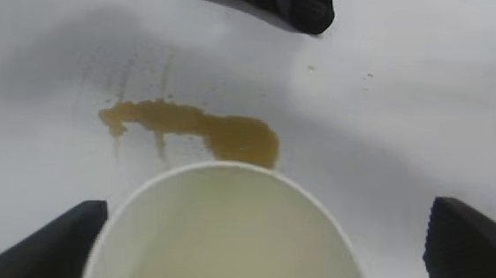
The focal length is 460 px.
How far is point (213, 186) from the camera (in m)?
0.131
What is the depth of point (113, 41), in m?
0.251
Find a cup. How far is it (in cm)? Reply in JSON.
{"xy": [219, 256], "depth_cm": 15.3}
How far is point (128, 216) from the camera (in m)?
0.112
